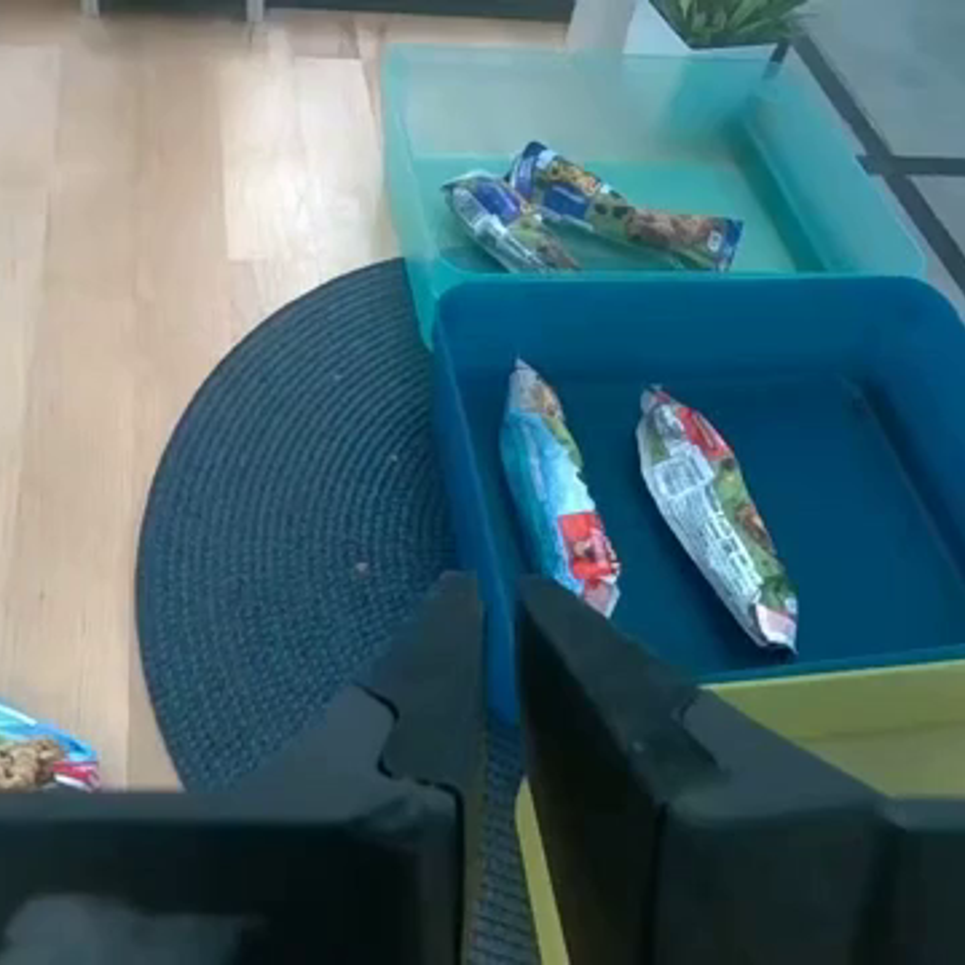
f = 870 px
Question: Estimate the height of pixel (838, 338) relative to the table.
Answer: Roughly 3.6 cm.

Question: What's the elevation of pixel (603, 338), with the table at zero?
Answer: Roughly 3.7 cm.

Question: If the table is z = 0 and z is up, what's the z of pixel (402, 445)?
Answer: Roughly 0.0 cm.

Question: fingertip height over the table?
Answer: Roughly 23.8 cm.

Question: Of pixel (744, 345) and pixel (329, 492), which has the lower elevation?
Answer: Pixel (329, 492).

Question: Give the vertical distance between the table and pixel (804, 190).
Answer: Roughly 3.7 cm.

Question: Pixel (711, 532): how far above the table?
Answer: Roughly 2.6 cm.

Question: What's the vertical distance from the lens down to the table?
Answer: Roughly 33.7 cm.

